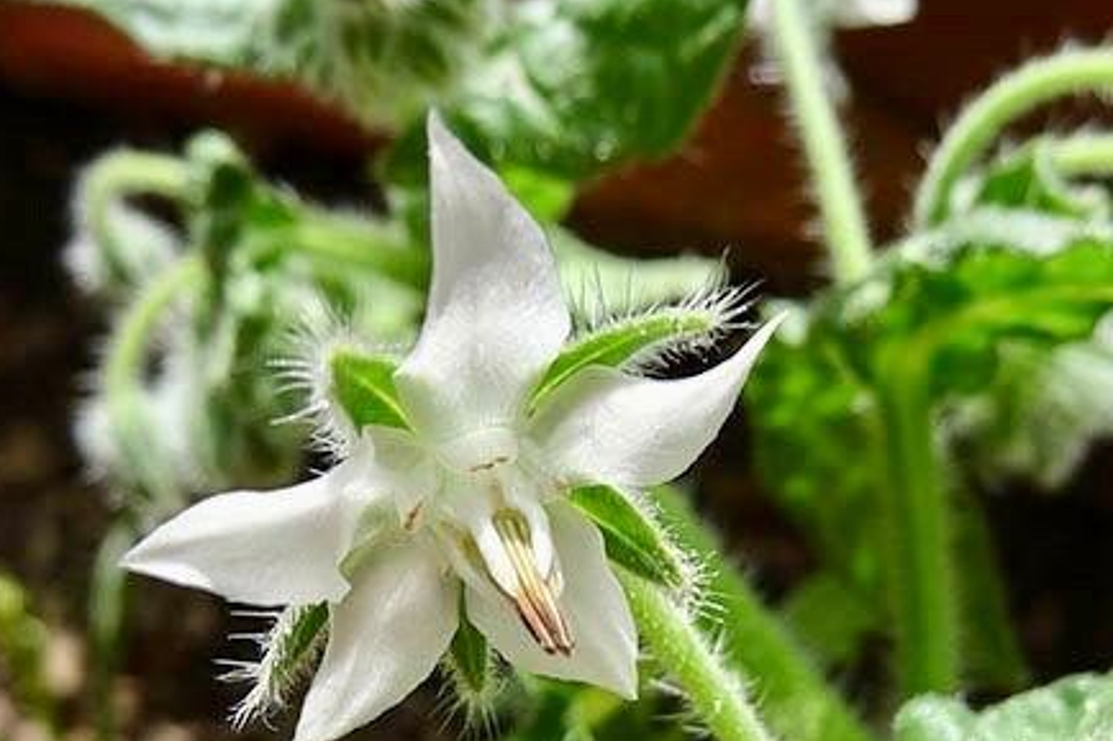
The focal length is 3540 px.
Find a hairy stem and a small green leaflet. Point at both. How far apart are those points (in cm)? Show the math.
Hairy stem: pixel (916, 532), depth ≈ 19.7 cm
Small green leaflet: pixel (632, 534), depth ≈ 14.4 cm
Offset in the image plane ≈ 1.8 cm
Depth offset = 19.7 - 14.4 = 5.3 cm
Total distance = √(offset in the image plane² + depth offset²) = √(1.8² + 5.3²) = 5.6 cm
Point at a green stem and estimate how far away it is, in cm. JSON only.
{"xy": [806, 716], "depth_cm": 18.5}
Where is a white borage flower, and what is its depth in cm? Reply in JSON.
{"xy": [468, 478], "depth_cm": 14.2}
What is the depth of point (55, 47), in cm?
27.6
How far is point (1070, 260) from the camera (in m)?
0.179
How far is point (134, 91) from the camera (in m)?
0.281
